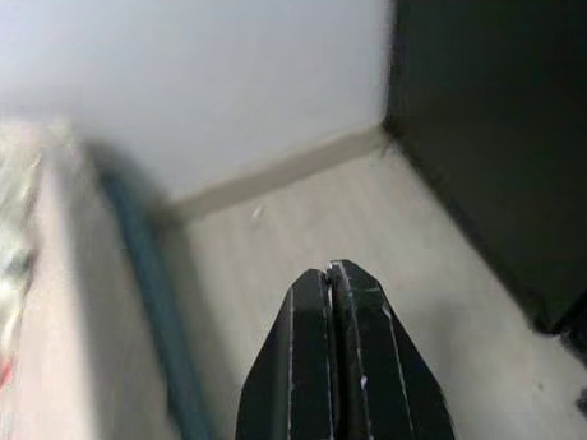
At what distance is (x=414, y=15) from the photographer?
0.768m

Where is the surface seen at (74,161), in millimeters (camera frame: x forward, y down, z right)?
(674, -74, -276)

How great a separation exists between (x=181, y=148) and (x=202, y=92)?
0.371 ft

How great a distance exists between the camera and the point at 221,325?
91.5cm

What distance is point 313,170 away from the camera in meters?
1.072

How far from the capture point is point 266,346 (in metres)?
0.083

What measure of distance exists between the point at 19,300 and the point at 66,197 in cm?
14.6

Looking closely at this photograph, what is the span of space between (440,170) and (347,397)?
2.744 ft

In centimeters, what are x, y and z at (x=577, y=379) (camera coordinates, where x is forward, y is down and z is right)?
(80.7, 24.5, 43.5)

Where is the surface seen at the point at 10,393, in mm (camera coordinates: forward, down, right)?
(452, 149, -242)

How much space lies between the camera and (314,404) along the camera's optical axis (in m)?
0.068

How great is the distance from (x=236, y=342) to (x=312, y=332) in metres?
0.843

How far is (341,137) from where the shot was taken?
1.031 meters

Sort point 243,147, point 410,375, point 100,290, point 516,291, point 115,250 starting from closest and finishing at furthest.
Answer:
point 410,375 → point 100,290 → point 115,250 → point 516,291 → point 243,147

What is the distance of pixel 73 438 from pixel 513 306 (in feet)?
2.318

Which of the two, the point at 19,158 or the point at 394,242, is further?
the point at 394,242

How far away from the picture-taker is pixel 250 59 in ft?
2.685

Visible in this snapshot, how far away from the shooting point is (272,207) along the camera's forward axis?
3.449 ft

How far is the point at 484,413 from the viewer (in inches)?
31.33

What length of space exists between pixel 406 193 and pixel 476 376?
36.9 cm

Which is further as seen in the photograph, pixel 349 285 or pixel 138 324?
pixel 138 324

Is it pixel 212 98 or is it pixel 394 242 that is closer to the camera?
pixel 212 98

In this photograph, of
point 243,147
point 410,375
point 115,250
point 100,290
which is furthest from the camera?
point 243,147
